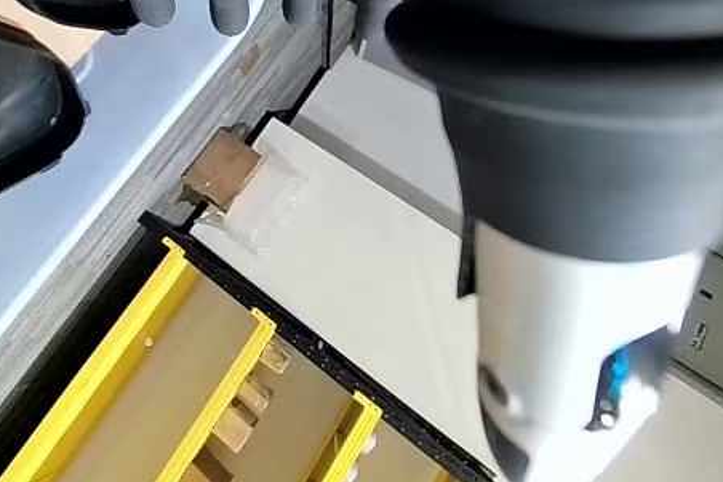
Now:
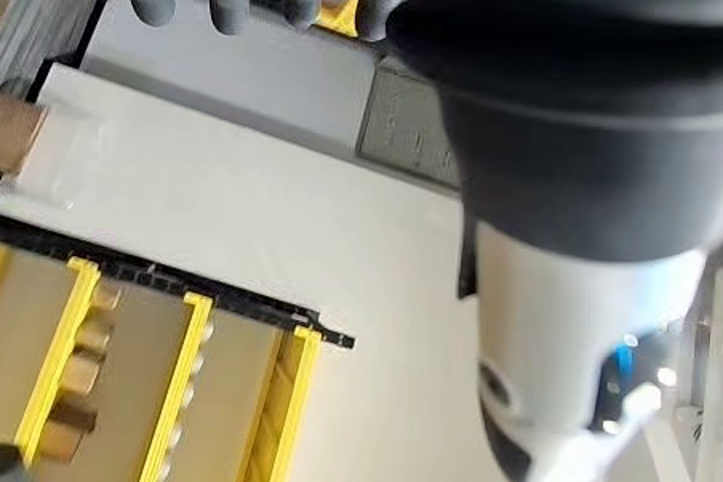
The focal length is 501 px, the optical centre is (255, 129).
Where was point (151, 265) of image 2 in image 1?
[319, 341]
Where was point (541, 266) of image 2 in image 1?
on the gripper
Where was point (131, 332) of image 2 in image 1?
[288, 404]
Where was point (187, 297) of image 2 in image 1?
[357, 395]
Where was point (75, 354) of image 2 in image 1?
[233, 406]
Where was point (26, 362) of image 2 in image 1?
[185, 393]
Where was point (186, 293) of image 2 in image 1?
[356, 391]
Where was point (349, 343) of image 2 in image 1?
out of view
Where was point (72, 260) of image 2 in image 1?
[256, 309]
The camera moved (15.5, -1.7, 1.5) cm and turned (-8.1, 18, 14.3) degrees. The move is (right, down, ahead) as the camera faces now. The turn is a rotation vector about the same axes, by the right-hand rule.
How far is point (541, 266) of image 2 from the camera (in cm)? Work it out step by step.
In image 1: it moves with the camera, so can't triangulate
Estimated depth ≈ 7.8 cm
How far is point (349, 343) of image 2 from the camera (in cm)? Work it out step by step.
In image 1: out of view, so can't triangulate
Estimated depth ≈ 144.4 cm
